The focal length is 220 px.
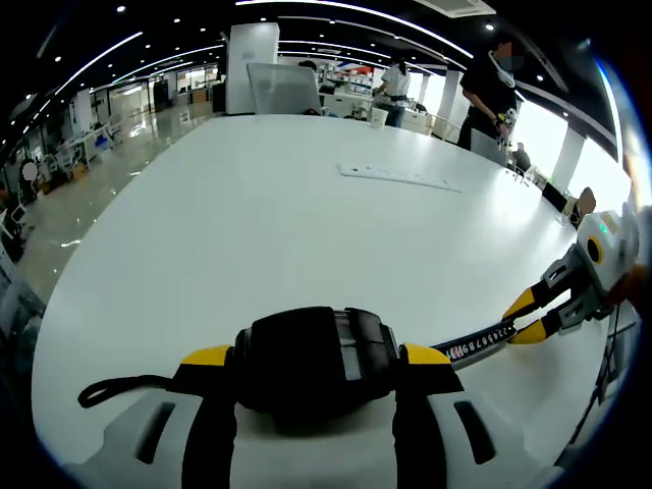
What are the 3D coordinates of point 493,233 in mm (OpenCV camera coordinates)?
(344, -25, 326)

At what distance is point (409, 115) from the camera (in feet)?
9.597

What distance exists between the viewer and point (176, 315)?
16.2 centimetres

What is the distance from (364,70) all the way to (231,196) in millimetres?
5984

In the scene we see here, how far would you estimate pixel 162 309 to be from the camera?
16.3 centimetres

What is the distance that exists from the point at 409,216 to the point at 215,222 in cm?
28.5

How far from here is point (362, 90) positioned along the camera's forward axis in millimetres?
3871

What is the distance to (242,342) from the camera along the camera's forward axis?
0.086 meters

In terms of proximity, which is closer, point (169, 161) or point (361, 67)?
point (169, 161)

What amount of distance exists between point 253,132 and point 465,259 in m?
0.652

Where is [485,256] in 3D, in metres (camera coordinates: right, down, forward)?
(0.263, 0.016, 0.270)

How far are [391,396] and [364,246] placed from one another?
0.560 ft

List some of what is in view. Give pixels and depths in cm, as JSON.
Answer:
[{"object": "case", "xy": [311, 357], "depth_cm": 7.0}]

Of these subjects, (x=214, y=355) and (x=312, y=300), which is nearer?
(x=214, y=355)

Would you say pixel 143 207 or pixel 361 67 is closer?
pixel 143 207

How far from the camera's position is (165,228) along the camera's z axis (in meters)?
0.244

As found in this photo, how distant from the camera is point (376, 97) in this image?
240.4cm

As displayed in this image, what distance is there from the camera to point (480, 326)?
18.0 cm
